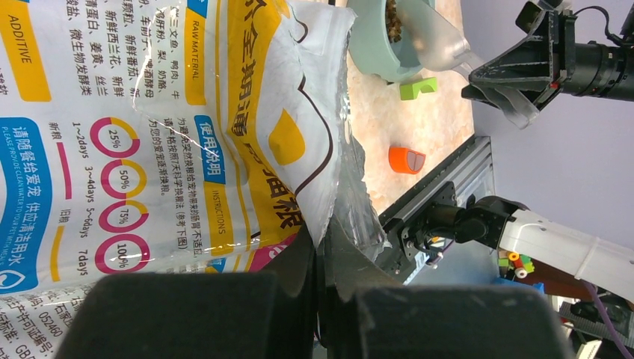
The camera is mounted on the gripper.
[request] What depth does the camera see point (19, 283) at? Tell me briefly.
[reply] The distance from the camera to point (19, 283) is 7.0 inches.
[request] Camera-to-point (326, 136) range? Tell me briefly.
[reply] Point (326, 136) sits 5.0 inches from the camera.
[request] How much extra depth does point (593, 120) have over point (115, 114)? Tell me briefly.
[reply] With point (115, 114) set to zero depth, point (593, 120) sits at 16.6 inches.
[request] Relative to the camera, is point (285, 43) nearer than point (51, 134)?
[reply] Yep
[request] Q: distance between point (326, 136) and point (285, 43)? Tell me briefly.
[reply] Point (285, 43) lies at a distance from point (326, 136) of about 2.0 inches.
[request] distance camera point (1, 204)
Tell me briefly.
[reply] Relative to the camera, point (1, 204) sits at a depth of 7.0 inches.
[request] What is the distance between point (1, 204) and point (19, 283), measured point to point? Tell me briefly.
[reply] The distance of point (1, 204) from point (19, 283) is about 1.8 inches.
